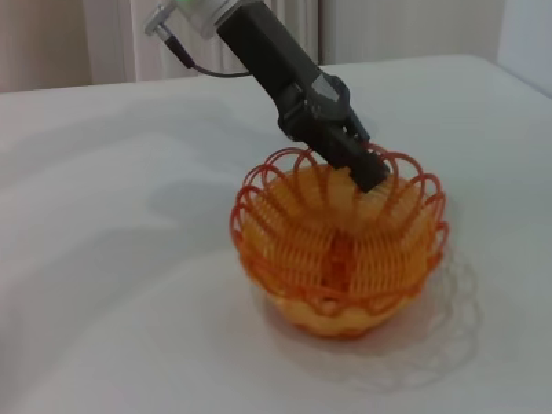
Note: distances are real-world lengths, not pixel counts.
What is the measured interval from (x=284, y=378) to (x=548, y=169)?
32.7 centimetres

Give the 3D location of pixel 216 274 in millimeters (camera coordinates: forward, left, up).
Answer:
(519, 37, -42)

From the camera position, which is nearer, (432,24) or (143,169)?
(143,169)

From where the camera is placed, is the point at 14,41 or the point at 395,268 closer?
the point at 395,268

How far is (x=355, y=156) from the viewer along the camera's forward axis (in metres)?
0.485

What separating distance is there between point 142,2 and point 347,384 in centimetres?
144.0

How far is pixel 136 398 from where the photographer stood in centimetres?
41.8

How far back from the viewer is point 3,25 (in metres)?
1.961

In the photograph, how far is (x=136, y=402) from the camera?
1.366 ft

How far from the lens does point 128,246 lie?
549 mm

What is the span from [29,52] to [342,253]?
1673 mm

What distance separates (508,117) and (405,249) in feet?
1.057

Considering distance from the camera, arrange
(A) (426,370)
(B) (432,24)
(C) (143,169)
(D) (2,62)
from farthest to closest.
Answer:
(D) (2,62) > (B) (432,24) > (C) (143,169) > (A) (426,370)

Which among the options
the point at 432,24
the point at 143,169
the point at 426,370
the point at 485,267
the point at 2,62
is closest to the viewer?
the point at 426,370

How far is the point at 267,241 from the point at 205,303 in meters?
0.052

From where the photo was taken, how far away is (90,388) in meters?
0.425

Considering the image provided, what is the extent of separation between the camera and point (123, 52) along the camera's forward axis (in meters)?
1.855

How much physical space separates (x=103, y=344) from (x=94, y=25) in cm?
153.8

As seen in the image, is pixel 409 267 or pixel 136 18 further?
pixel 136 18

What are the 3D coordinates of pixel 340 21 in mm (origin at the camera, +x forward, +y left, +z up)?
(1712, -133, 383)

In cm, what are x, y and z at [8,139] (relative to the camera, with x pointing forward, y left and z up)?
(70.9, 22.1, 5.6)

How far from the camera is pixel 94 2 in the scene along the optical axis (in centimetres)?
185.1

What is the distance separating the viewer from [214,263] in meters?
0.531
